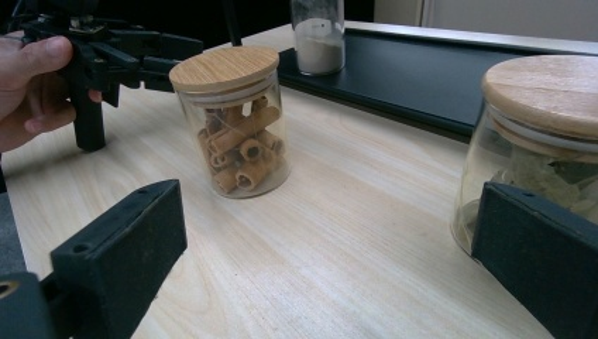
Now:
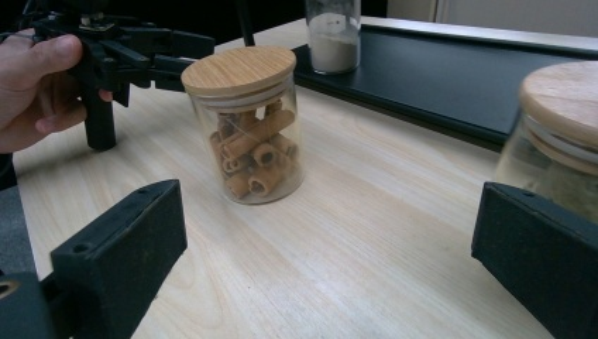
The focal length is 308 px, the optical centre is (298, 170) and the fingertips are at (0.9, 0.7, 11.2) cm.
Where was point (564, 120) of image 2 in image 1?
[518, 105]
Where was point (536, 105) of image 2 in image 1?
[495, 93]
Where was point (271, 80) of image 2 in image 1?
[255, 76]
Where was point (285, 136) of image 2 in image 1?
[270, 132]
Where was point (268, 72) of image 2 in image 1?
[252, 69]
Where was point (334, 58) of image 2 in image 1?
[320, 60]
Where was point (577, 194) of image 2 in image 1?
[533, 173]
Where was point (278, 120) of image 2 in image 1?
[264, 117]
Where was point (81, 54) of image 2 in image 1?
[71, 55]
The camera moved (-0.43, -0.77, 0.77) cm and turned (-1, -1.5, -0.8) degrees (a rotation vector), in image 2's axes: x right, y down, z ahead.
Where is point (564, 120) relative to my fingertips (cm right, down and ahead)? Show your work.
Same point in image 1: (518, 105)
Lens distortion: small
With the camera's turn undone = (518, 105) rotated by (1, 1.5, 0.8) degrees = (532, 101)
Disparity in x = 532 - 564 = -32 px
Pixels from centre = 532 - 298 = 234 px
Depth = (focal length · move right - pixels from centre · move ahead) / disparity = (308 · (-0.43) - 234 · 0.77) / (-32) = (-132.44 - 180.18) / (-32) = -312.62 / (-32) = 9.8 cm
Right of the camera = (x - centre x) · depth / focal length = (564 - 298) · 9.8 / 308 = 8.5 cm
Down from the camera = (y - centre y) · depth / focal length = (120 - 170) · 9.8 / 308 = -1.6 cm
Offset = (right, down, depth) - fingertips = (8.5, -1.6, 9.8) - (0.9, 0.7, 11.2) = (7.6, -2.3, -1.4) cm
Between the fingers? no
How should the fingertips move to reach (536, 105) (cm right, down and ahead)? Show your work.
Same point in image 1: (495, 93)
Lens distortion: small
With the camera's turn undone = (495, 93) rotated by (1, 1.5, 0.8) degrees = (509, 89)
Disparity in x = 509 - 536 = -27 px
Pixels from centre = 509 - 298 = 211 px
Depth = (focal length · move right - pixels from centre · move ahead) / disparity = (308 · (-0.43) - 211 · 0.77) / (-27) = (-132.44 - 162.47) / (-27) = -294.91 / (-27) = 10.9 cm
Right of the camera = (x - centre x) · depth / focal length = (536 - 298) · 10.9 / 308 = 8.4 cm
Down from the camera = (y - centre y) · depth / focal length = (105 - 170) · 10.9 / 308 = -2.3 cm
Offset = (right, down, depth) - fingertips = (8.4, -2.3, 10.9) - (0.9, 0.7, 11.2) = (7.5, -3.0, -0.3) cm
Between the fingers? no
